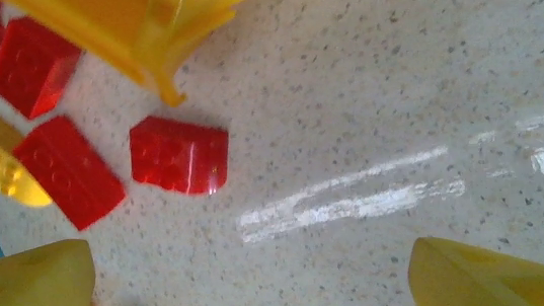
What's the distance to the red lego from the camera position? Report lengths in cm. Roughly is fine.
It's 20 cm away.
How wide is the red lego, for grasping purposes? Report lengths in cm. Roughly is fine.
That'd be about 4 cm.
